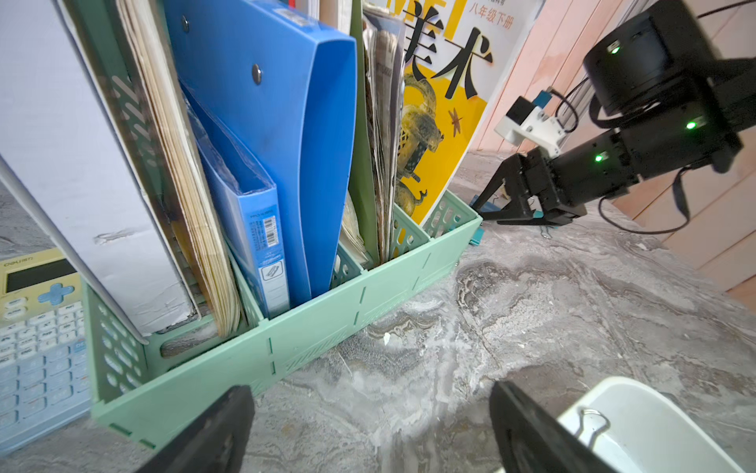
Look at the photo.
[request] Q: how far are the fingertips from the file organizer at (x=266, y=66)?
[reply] 5.2 inches
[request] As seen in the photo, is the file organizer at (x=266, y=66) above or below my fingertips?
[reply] above
